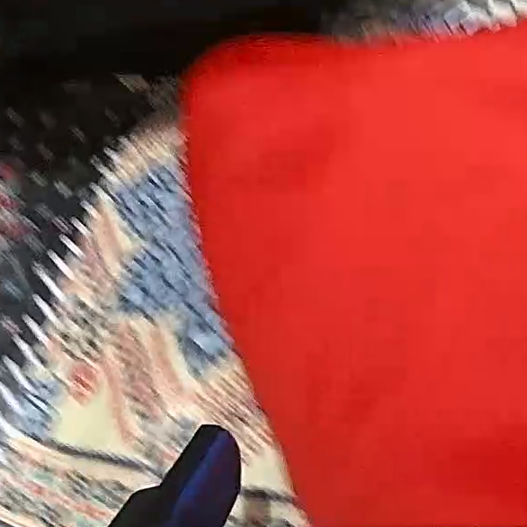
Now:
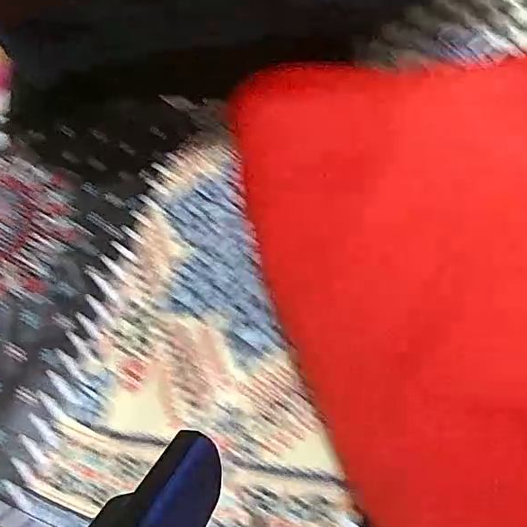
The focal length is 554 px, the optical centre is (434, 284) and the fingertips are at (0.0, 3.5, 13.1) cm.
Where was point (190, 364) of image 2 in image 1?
[140, 371]
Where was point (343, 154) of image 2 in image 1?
[306, 134]
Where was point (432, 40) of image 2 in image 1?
[404, 12]
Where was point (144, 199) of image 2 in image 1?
[94, 188]
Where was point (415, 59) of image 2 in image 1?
[386, 32]
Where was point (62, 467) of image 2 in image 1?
[12, 484]
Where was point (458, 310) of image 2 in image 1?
[426, 309]
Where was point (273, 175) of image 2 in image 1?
[230, 159]
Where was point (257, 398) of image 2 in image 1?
[211, 409]
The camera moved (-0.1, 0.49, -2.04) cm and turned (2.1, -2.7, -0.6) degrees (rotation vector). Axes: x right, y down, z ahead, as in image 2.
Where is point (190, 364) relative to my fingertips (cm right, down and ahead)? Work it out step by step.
Same point in image 1: (140, 371)
Lens distortion: too large to triangulate
Estimated depth ≈ 18.7 cm
Right of the camera ≈ -8.9 cm
Down from the camera ≈ 2.9 cm
From the fingertips = (right, down, depth) - fingertips = (-8.9, 2.9, 18.7) - (0.0, 3.5, 13.1) = (-8.9, -0.6, 5.6) cm
Between the fingers? no
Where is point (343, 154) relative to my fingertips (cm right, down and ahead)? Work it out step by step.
Same point in image 1: (306, 134)
Lens distortion: too large to triangulate
Estimated depth ≈ 19.3 cm
Right of the camera ≈ -3.3 cm
Down from the camera ≈ -4.7 cm
From the fingertips = (right, down, depth) - fingertips = (-3.3, -4.7, 19.3) - (0.0, 3.5, 13.1) = (-3.3, -8.2, 6.2) cm
Between the fingers? no
